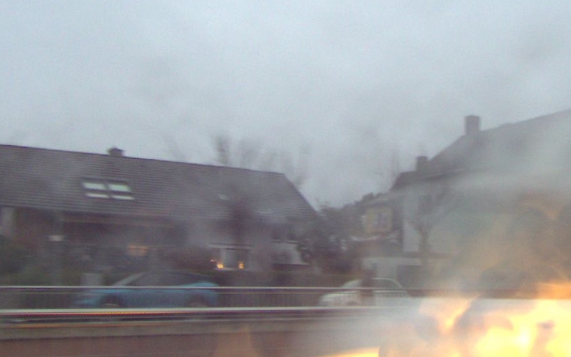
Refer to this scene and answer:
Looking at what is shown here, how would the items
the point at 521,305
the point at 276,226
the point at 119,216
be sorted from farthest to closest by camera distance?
the point at 276,226 > the point at 119,216 > the point at 521,305

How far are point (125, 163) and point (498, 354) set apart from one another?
3705cm

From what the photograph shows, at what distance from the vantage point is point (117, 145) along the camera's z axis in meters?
41.9

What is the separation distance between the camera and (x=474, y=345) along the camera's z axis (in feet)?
11.7

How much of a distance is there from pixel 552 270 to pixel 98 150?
37.8 meters

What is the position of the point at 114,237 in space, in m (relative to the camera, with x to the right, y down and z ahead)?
(-8.97, 3.02, 36.06)

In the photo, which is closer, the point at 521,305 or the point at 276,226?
the point at 521,305

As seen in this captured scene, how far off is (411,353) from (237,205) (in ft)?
43.0

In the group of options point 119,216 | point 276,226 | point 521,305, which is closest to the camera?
point 521,305

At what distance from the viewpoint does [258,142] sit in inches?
684

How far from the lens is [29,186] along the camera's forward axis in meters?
15.2

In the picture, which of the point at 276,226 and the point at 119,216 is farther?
the point at 276,226

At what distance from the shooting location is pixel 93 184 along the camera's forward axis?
35.3 m

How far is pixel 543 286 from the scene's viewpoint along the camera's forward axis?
147 inches

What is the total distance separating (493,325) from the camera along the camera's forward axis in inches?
141

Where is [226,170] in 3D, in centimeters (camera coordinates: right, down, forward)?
(-140, -14, 1645)

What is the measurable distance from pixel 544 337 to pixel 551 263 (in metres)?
0.98

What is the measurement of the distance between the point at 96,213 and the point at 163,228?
4516mm

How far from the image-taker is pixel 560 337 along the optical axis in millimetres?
3198

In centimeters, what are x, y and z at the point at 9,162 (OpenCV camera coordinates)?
(-572, -28, 1443)

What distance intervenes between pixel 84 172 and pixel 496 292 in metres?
34.4

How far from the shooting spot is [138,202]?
3489 cm
